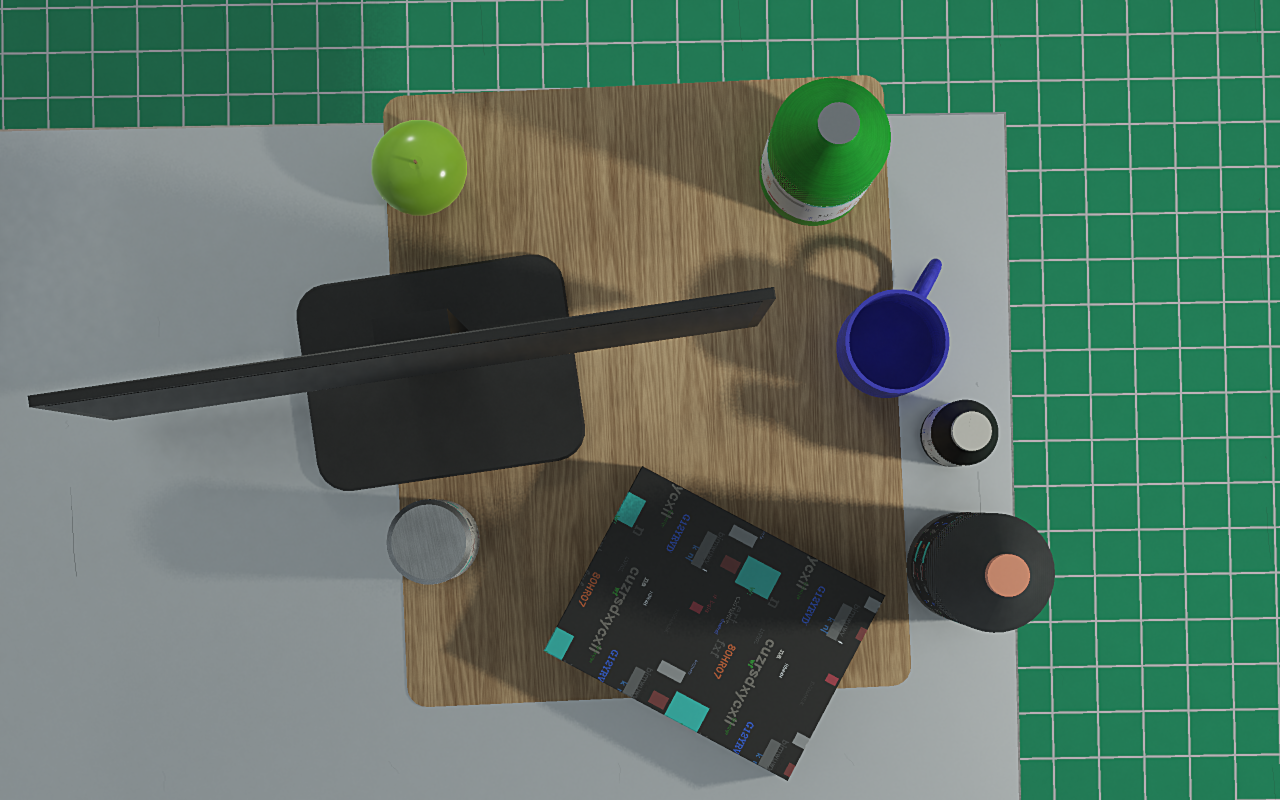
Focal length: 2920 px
[INFO] pixel (486, 648)-pixel (717, 30) closer to camera: pixel (486, 648)
[INFO] the box at (714, 623) to the bottle at (981, 570) dist: 29 cm
[INFO] estimated 3D distance, pixel (486, 648) to pixel (443, 136): 42 cm
[INFO] depth of the box at (714, 623): 232 cm
[INFO] the bottle at (981, 570) camera range: 210 cm
